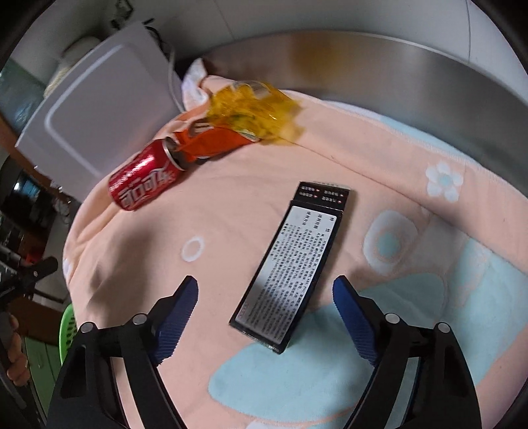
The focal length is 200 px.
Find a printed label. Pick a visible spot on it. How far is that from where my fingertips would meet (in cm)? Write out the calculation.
Where the fingertips would meet: pixel (265, 279), depth: about 12.9 cm
Printed label: pixel (294, 267), depth: about 13.6 cm
Forward = object depth - fingertip depth = 13.6 - 12.9 = 0.7 cm
Right of the fingertips: about 2.0 cm
Down from the fingertips: about -0.7 cm
Total distance = sqrt(forward^2 + right^2 + down^2) = sqrt(0.7^2 + 2.0^2 + (-0.7)^2) = 2.2 cm
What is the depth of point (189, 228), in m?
0.207
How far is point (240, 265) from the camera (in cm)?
17.0
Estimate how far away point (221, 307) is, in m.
0.156
